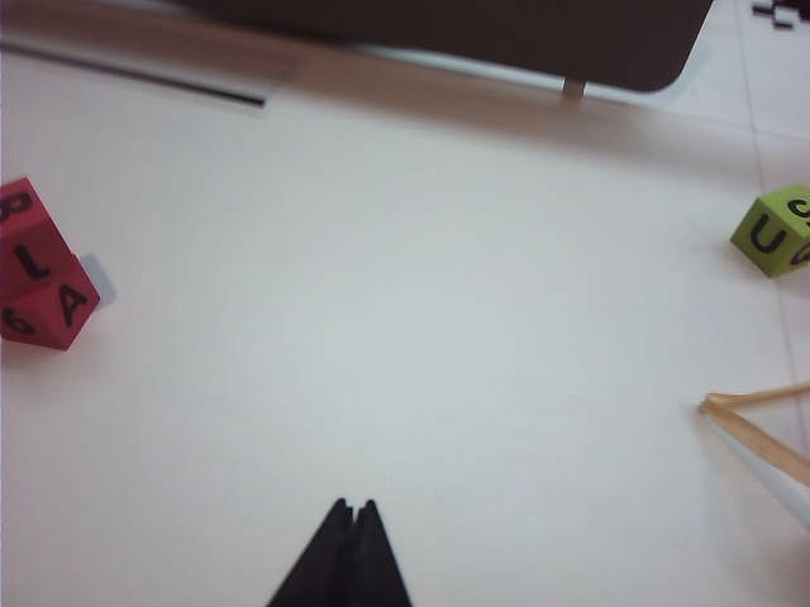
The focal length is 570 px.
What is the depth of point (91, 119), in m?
0.589
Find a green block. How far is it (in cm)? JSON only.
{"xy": [773, 232], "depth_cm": 48.4}
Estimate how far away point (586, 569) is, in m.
0.346
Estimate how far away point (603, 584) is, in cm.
34.1
